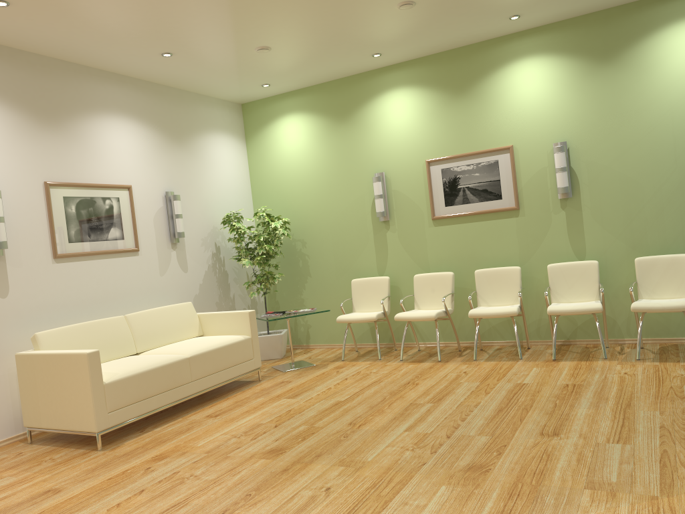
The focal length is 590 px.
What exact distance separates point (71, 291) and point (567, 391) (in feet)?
14.5

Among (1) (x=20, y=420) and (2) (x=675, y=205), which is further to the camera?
(2) (x=675, y=205)

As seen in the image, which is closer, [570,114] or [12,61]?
[12,61]

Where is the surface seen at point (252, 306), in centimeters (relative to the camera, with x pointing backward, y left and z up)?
(-787, 119, -65)

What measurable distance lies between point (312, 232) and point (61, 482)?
14.6ft

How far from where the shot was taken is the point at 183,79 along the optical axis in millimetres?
6648

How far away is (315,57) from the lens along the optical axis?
6.38 metres

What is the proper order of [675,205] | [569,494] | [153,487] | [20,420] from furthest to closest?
1. [675,205]
2. [20,420]
3. [153,487]
4. [569,494]

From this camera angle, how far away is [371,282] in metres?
7.13

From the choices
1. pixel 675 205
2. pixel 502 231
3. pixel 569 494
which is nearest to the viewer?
pixel 569 494

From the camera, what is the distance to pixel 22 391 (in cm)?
477

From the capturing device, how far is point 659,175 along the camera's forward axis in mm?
5774

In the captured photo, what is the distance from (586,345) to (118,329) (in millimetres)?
4645

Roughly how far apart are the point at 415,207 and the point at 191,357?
123 inches

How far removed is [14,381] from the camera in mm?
4949

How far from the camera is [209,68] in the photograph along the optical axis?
20.9ft

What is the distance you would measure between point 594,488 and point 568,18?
15.9 ft

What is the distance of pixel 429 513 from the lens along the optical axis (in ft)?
9.34

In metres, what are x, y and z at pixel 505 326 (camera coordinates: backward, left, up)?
(-6.58, -1.81, -0.78)

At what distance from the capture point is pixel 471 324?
6.76m

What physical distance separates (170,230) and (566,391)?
439 cm

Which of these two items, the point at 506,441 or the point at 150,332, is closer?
the point at 506,441

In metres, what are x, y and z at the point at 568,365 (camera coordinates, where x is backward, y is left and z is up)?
(-5.39, -2.05, -0.99)
